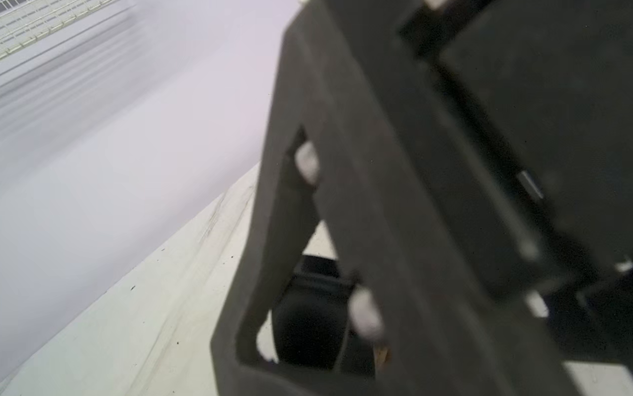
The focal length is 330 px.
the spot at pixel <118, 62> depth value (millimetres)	482
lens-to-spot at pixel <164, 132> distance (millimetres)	545
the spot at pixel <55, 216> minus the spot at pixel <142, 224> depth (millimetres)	-78
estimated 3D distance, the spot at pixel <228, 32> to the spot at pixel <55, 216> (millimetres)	380
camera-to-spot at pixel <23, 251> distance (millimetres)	469
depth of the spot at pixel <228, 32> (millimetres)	568
